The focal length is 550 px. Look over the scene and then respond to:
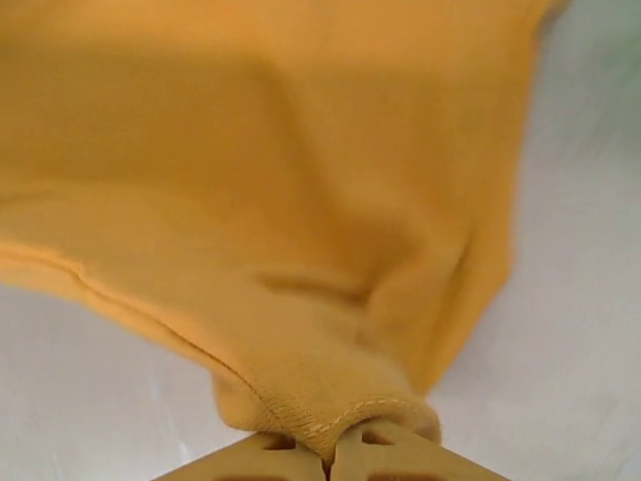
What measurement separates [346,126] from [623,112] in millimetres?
162

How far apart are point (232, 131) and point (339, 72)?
0.073 meters

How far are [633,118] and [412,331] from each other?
0.179 metres

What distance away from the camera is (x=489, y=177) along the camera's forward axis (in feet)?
1.036

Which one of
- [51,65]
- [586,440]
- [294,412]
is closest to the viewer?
[294,412]

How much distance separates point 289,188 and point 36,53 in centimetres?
17.6

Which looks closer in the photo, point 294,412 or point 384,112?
point 294,412

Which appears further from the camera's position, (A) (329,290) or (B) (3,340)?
(B) (3,340)

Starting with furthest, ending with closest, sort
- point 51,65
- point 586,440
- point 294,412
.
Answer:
1. point 51,65
2. point 586,440
3. point 294,412

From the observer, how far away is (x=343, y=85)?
1.061ft

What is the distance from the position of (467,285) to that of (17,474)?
0.296 metres

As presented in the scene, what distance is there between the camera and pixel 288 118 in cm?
32.3

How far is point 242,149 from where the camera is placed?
321 mm

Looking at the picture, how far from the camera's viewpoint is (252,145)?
322mm

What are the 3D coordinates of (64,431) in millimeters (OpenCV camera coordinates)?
(-157, 117, 333)

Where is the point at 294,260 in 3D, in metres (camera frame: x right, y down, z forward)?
(-0.014, 0.011, 0.308)

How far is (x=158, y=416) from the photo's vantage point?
32.7 cm

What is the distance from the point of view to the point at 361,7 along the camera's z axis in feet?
1.078

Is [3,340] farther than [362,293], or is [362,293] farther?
[3,340]

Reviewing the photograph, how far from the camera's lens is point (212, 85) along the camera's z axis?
32.8 cm

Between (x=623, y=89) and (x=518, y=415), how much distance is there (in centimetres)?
19.9

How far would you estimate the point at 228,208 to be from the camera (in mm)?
313

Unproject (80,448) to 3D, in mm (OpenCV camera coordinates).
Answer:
(-146, 127, 331)
